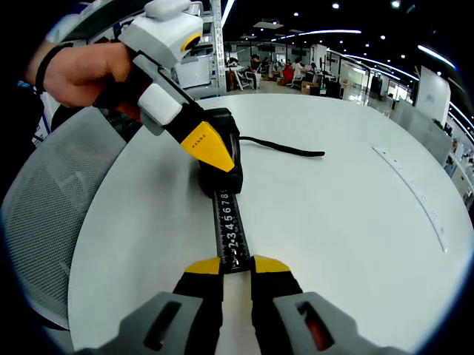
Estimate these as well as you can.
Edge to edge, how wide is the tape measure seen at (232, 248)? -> 1 inch
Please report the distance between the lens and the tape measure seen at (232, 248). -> 5 inches
